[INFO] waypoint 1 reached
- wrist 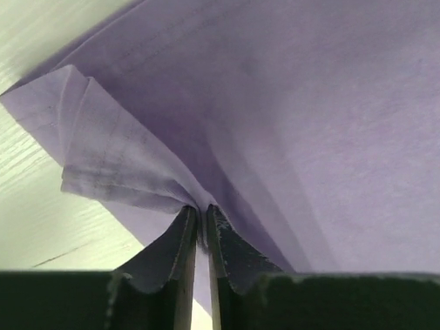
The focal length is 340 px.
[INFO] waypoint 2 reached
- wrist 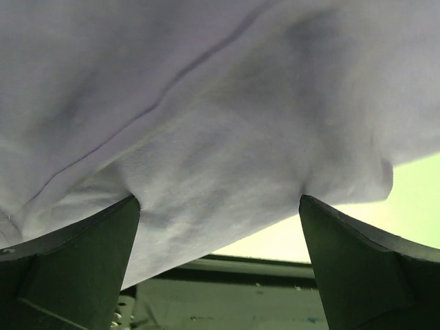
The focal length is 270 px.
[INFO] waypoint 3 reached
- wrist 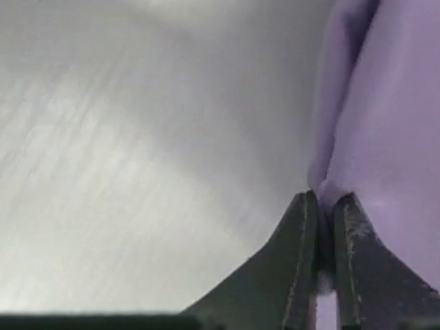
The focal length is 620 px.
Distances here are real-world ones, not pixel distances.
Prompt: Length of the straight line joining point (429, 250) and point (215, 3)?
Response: 0.151 m

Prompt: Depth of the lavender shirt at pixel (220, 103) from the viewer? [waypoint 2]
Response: 0.110 m

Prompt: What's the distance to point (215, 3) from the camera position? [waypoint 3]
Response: 0.184 m

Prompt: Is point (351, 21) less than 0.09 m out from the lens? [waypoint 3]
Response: no

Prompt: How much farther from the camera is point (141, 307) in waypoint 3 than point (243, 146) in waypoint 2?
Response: 0.106 m

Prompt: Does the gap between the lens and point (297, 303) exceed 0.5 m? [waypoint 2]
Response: no

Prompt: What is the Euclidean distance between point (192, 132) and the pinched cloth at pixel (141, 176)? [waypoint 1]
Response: 0.033 m

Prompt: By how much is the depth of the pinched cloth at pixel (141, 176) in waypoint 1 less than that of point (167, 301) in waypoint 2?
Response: 0.065 m

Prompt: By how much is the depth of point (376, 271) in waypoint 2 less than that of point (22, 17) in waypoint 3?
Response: 0.097 m

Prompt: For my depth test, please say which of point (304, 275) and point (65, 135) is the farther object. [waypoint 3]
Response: point (65, 135)

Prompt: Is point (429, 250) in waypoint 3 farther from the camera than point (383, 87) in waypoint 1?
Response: yes

